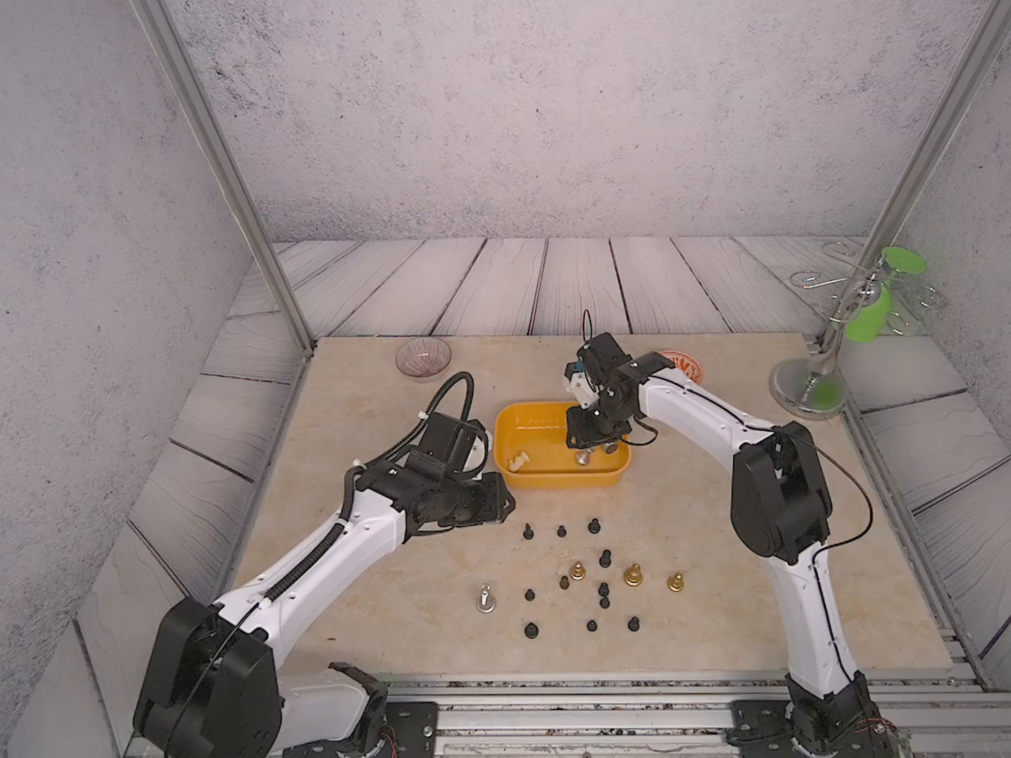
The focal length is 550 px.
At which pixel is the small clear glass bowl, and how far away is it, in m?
(422, 358), 1.183 m
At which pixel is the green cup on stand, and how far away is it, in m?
(865, 325), 1.018 m
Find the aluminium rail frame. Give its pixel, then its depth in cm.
(937, 734), 75.8 cm
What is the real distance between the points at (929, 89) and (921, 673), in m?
0.90
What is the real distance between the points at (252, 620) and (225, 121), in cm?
82.3
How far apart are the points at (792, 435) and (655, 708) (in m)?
0.46
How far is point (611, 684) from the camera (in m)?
0.81
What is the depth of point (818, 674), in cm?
63.0
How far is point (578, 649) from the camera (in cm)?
81.9
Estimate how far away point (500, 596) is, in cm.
87.0
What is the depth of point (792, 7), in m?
0.79
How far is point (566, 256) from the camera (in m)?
1.11
